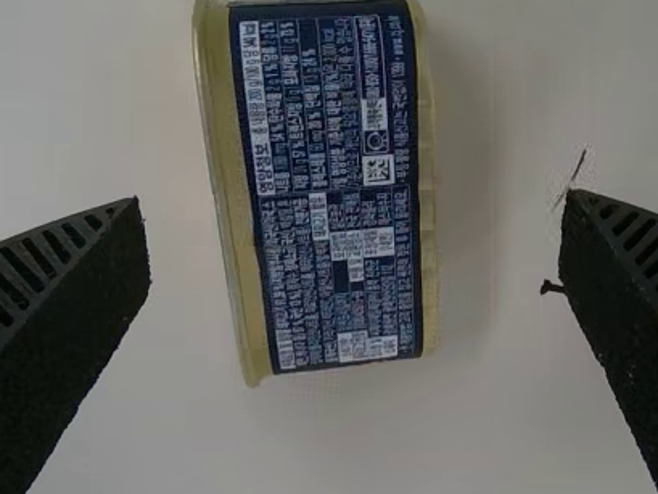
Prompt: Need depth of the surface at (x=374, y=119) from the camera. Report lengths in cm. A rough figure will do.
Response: ~14 cm.

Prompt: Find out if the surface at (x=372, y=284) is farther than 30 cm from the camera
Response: No.

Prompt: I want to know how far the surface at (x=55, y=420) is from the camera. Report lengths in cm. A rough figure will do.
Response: ~10 cm.

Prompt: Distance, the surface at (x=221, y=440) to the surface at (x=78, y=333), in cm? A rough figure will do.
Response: ~15 cm.

